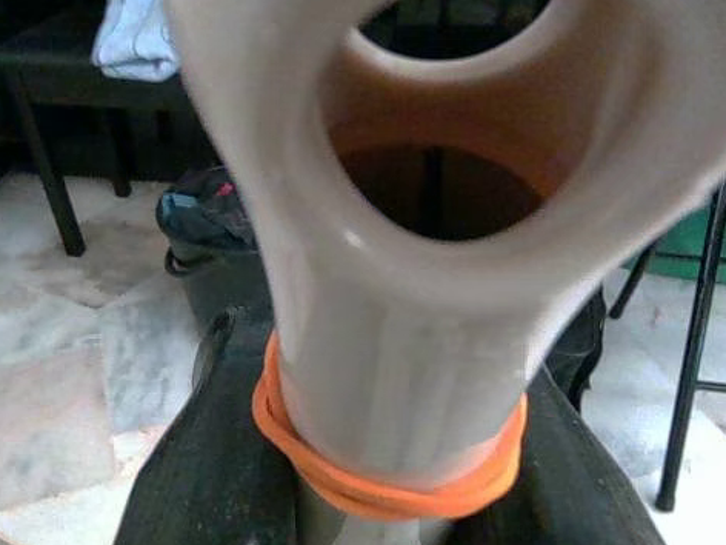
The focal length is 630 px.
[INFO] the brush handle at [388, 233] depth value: 5 cm
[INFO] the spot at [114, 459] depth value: 92 cm
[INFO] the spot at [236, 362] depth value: 7 cm
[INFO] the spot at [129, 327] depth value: 115 cm
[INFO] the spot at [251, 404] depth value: 7 cm
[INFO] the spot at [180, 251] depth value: 96 cm
